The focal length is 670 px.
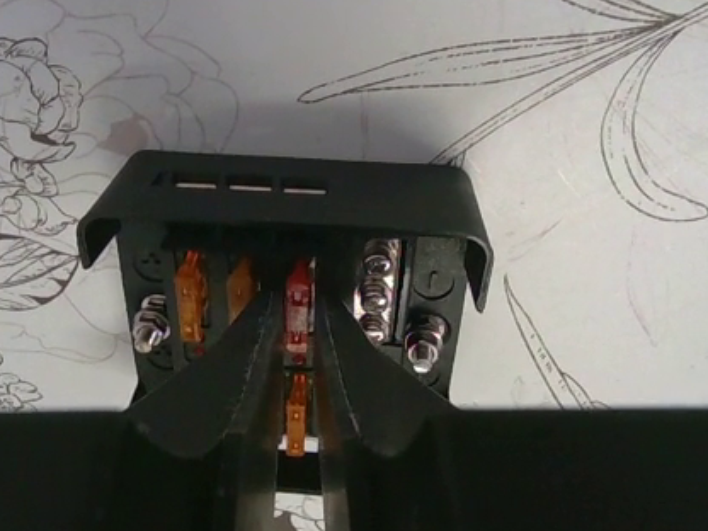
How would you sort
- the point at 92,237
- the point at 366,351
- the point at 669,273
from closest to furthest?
the point at 366,351, the point at 92,237, the point at 669,273

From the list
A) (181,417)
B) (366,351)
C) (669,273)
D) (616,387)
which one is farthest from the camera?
(616,387)

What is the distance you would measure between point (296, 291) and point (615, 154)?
0.08m

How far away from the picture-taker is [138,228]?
14.4 cm

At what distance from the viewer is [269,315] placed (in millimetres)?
132

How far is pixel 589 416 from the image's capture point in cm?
3.5

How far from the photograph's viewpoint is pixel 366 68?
0.494 ft

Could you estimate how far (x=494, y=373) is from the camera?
0.20 meters

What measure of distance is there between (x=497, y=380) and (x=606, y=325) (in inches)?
1.36

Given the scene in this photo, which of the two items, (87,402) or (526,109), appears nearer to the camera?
(526,109)

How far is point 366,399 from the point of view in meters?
0.09

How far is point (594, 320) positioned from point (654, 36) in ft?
0.26

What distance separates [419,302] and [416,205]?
0.083ft

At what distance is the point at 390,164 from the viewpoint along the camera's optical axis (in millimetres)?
163

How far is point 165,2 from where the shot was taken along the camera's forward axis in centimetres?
14.3

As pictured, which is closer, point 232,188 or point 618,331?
point 232,188

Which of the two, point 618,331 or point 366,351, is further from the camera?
point 618,331

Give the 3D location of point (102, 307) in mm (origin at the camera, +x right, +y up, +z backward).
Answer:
(-74, -12, -192)

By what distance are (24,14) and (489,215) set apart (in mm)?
122

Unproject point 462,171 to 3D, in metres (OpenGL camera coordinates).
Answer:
(0.026, 0.023, -0.163)

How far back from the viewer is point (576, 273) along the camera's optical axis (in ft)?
0.59

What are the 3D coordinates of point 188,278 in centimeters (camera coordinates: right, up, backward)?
(-3.7, -0.3, -14.5)

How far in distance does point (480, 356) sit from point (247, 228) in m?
0.09
